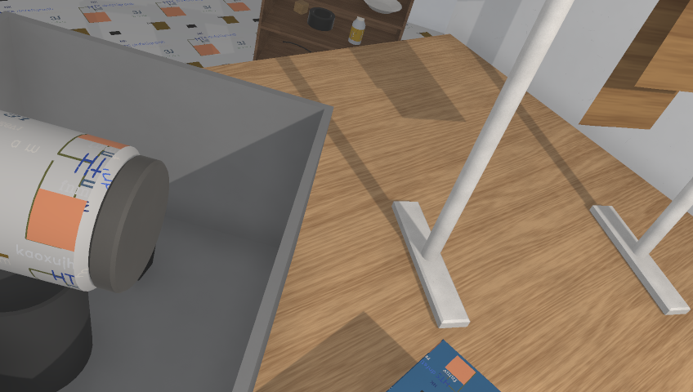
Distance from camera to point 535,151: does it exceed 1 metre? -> No.
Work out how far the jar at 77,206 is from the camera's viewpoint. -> 0.295 metres.
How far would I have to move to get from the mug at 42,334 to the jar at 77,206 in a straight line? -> 0.110 metres.
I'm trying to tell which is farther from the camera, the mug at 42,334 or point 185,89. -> Point 185,89.
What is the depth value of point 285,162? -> 0.479 metres.
